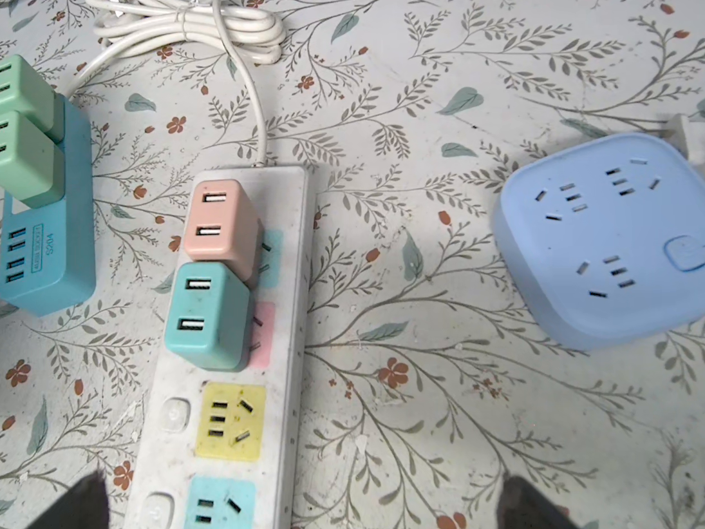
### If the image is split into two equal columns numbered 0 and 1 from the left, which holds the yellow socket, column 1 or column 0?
column 0

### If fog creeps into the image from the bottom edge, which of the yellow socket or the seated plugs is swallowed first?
the yellow socket

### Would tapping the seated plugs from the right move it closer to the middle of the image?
no

